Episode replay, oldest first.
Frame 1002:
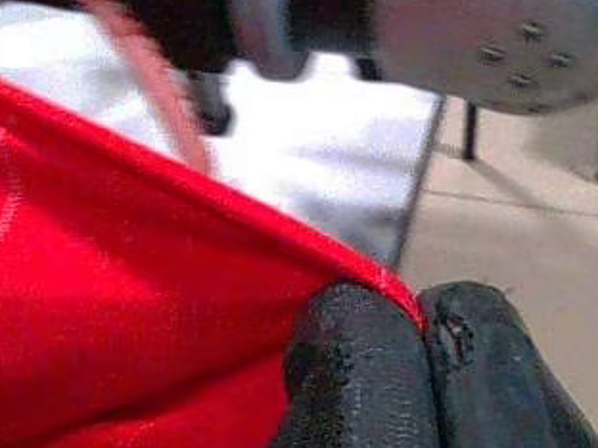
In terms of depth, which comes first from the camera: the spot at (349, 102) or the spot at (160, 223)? the spot at (160, 223)
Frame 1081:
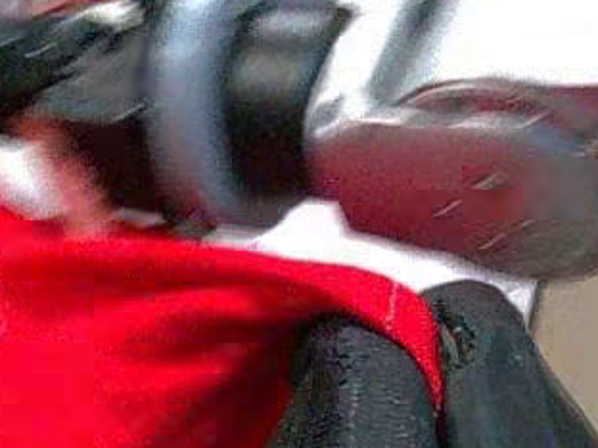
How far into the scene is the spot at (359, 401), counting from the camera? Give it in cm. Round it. about 7 cm
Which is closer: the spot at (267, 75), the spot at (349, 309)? the spot at (349, 309)
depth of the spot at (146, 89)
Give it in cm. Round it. about 17 cm
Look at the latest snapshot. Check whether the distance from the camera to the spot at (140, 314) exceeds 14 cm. no
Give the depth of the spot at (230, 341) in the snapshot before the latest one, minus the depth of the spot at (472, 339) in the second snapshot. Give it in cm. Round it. 4 cm
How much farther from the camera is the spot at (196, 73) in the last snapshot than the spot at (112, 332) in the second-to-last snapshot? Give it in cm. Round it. 5 cm
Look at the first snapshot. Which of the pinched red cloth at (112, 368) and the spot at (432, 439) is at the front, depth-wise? the spot at (432, 439)
